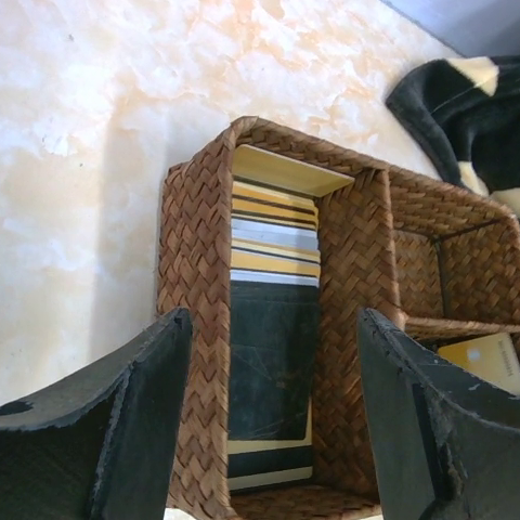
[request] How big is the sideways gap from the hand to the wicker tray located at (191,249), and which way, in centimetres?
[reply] 4.1 cm left, more or less.
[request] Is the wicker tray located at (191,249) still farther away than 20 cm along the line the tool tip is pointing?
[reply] no
